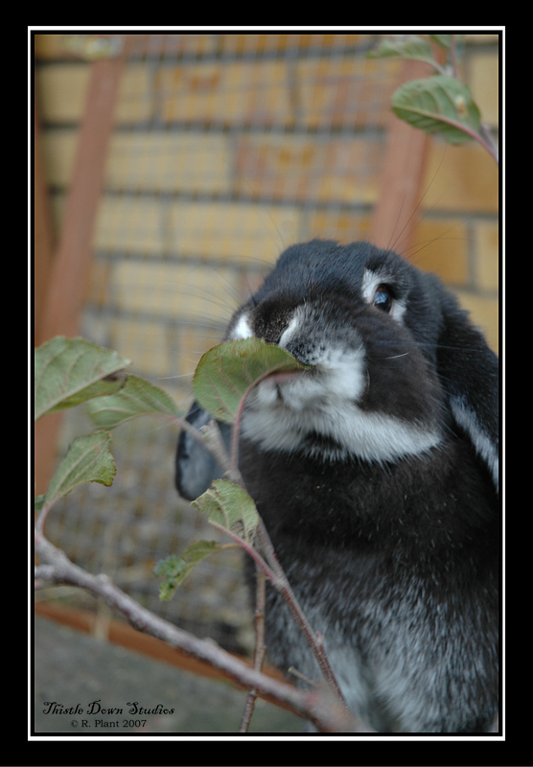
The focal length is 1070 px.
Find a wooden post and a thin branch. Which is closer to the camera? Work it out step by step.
Wooden post: at (77, 238), depth ≈ 124.7 cm
Thin branch: at (191, 642), depth ≈ 57.9 cm
Compare the depths: 57.9 < 124.7
Answer: thin branch
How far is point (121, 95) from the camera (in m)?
1.273
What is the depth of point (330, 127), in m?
1.154
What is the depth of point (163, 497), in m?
1.235
